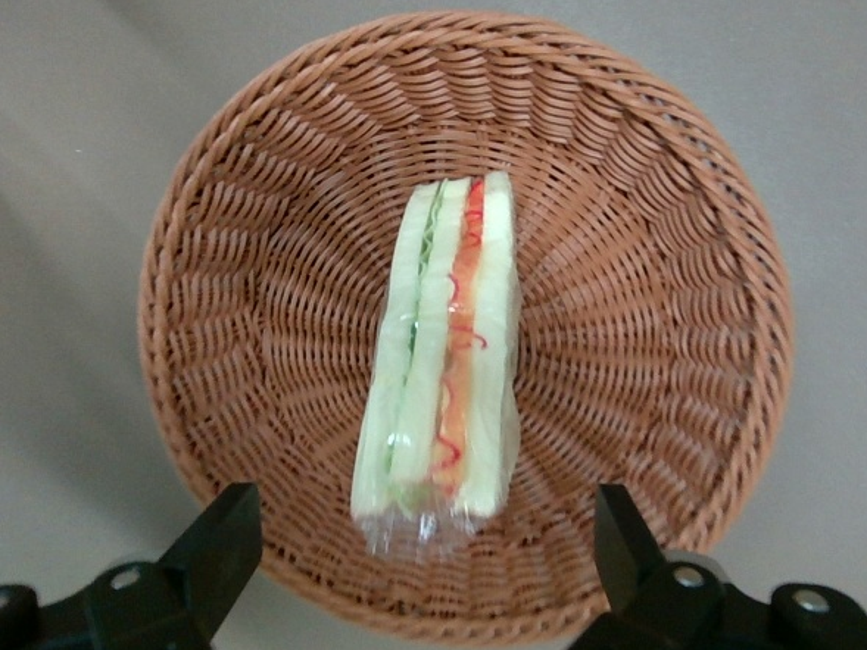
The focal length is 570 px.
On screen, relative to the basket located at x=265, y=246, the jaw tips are lower.
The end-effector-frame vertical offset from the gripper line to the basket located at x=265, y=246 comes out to 2.5 in up.
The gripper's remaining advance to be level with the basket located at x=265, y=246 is 5.7 in.
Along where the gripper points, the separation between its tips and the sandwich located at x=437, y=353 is 2.1 in.
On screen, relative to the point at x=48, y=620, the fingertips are higher.
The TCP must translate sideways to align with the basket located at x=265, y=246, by 3.8 in to the left.
